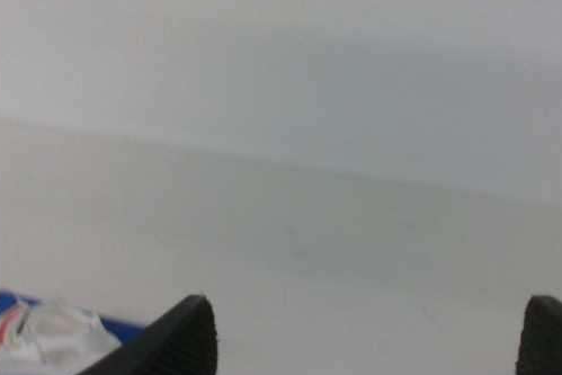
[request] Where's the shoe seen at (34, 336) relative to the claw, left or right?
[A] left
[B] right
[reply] [A] left
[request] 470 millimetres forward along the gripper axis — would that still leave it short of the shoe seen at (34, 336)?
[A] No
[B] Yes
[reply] [A] No
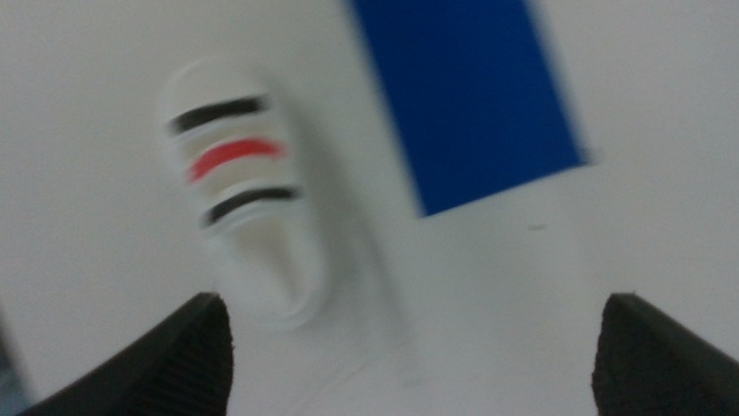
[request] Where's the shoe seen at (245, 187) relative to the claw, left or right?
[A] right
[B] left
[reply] [B] left
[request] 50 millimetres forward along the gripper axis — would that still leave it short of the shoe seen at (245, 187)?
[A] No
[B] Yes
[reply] [B] Yes
